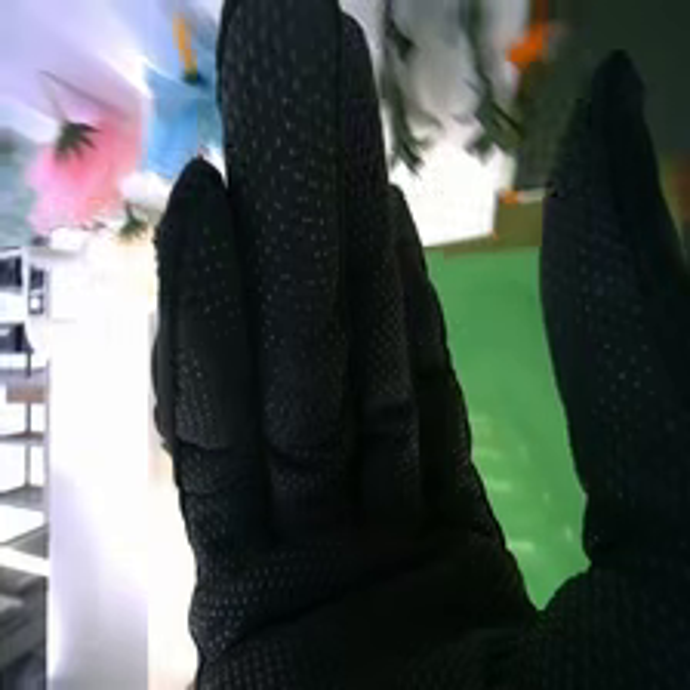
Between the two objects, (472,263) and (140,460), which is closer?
(472,263)

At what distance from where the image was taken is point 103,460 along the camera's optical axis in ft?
9.088

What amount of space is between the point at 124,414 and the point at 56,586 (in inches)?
40.97

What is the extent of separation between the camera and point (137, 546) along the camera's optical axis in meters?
2.683

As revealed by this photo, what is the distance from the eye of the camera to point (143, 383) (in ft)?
8.877

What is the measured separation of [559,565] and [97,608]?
10.667ft

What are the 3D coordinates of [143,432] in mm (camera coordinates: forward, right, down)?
(2697, -1600, 395)

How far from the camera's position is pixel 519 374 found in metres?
1.066

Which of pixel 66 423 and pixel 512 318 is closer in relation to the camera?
pixel 512 318

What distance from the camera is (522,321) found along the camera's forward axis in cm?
107.0

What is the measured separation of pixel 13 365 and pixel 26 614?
1455 mm

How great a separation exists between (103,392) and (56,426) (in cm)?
50.5

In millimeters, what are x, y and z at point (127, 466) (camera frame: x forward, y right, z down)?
(2718, -1736, 549)

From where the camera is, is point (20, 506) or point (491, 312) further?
point (20, 506)

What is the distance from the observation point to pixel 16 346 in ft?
12.163

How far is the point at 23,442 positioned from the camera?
363.9 centimetres

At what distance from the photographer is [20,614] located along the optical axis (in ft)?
11.439

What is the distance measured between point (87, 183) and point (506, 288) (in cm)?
112.5

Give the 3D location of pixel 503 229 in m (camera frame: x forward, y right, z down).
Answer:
(0.294, 0.131, -0.054)

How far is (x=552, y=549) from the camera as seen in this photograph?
1033 millimetres

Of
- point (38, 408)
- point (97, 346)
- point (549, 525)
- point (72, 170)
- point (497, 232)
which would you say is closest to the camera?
point (72, 170)

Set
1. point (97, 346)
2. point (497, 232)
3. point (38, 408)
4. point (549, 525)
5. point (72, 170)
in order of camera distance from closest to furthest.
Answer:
point (72, 170)
point (497, 232)
point (549, 525)
point (97, 346)
point (38, 408)

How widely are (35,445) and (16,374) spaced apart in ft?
1.540
